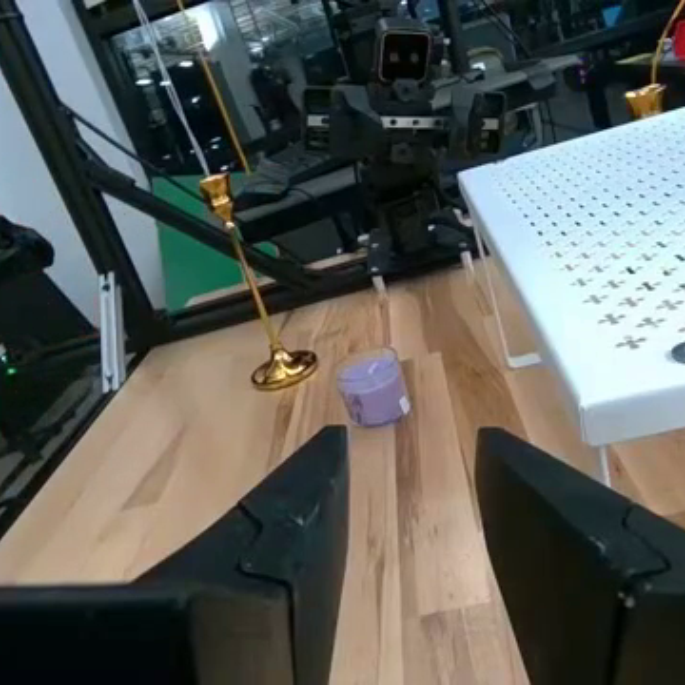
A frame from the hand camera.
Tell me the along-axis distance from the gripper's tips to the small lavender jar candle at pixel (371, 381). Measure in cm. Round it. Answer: That'd be 32 cm.
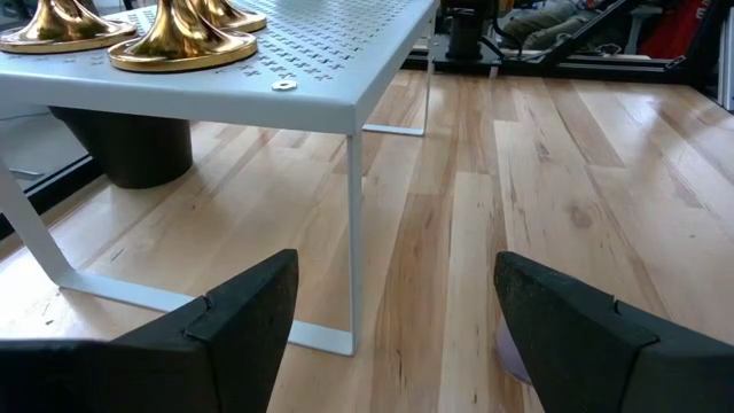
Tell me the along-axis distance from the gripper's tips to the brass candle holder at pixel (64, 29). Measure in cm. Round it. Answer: That'd be 12 cm.
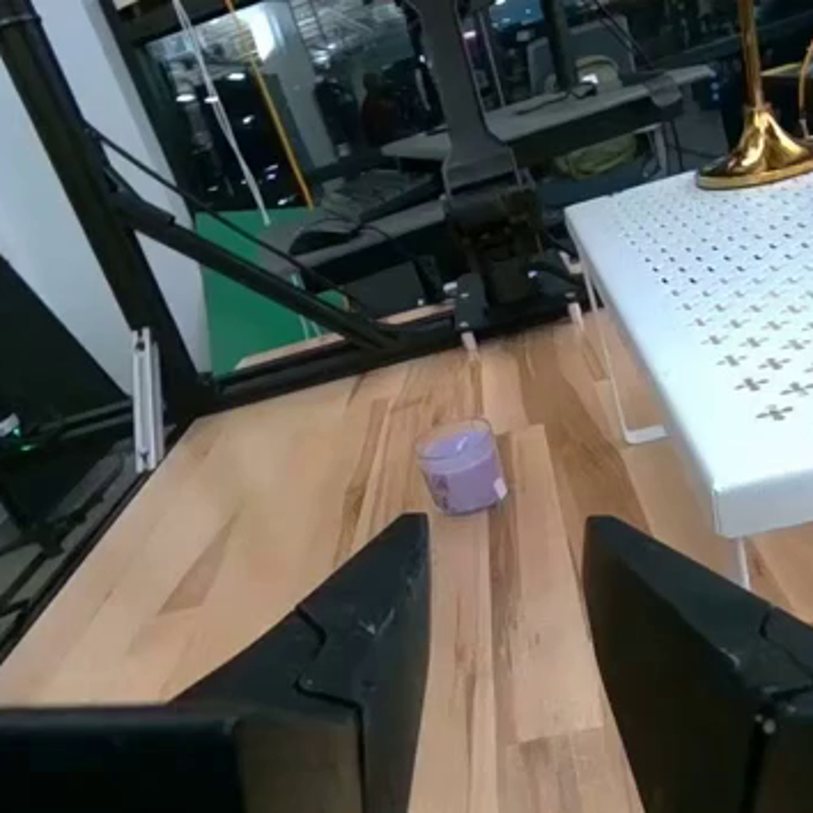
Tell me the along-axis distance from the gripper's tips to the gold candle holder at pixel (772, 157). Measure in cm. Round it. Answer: That'd be 27 cm.
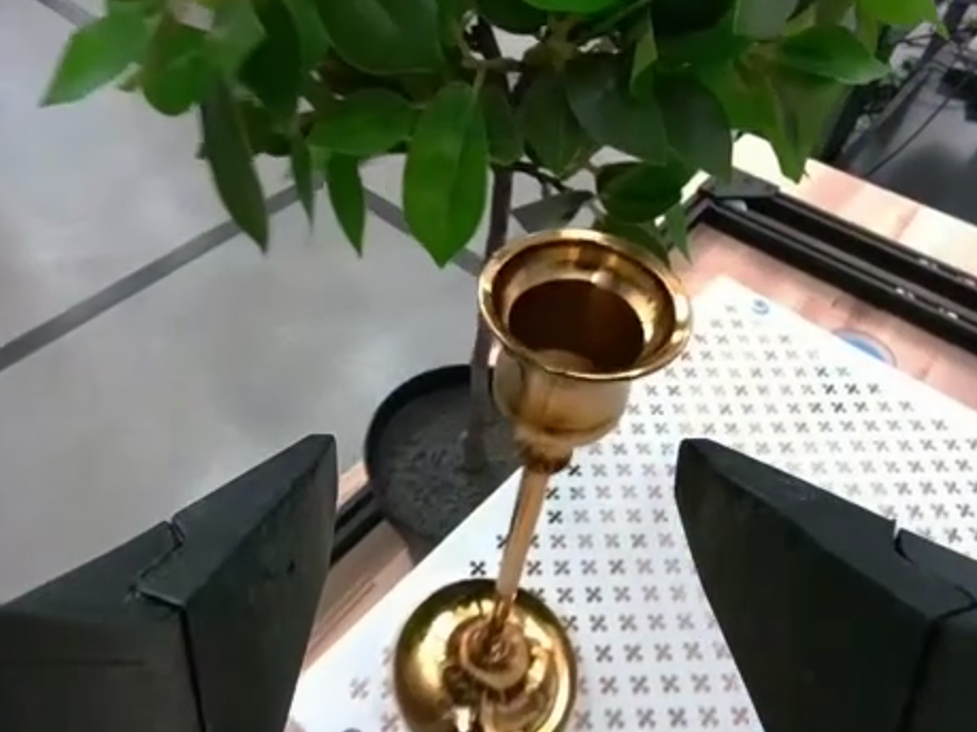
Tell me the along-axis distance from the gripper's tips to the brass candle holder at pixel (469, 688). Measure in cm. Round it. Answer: That'd be 10 cm.
